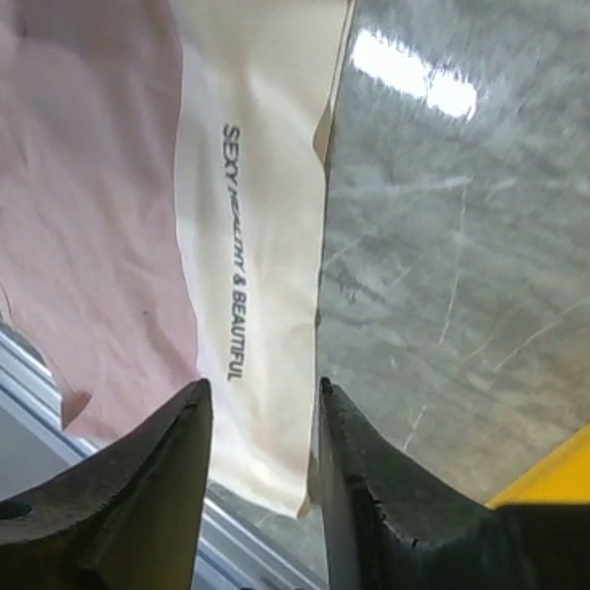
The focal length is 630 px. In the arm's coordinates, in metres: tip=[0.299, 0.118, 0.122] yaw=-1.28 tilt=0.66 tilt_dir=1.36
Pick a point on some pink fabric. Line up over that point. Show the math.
Pink fabric: at (53, 129)
Spot straight below the gripper: (445, 228)
Offset right in the picture ≈ -0.208 m
Offset up in the picture ≈ 0.004 m
Picture right, in the arm's axes = (cos(yaw), sin(yaw)) = (cos(-1.28), sin(-1.28)) = (0.287, -0.958)
Picture up, in the arm's axes = (-sin(yaw), cos(yaw)) = (0.958, 0.287)
Move = offset right · picture right + offset up · picture up = -0.208 · (0.287, -0.958) + 0.004 · (0.958, 0.287) = (-0.056, 0.200) m
Target = tip + move = (0.299, 0.118) + (-0.056, 0.200) = (0.243, 0.318) m
Length of the move = √((-0.056)² + 0.200²) = 0.208 m
Lined up to begin with (within 0.02 m)? 0.208 ≥ 0.02, so no
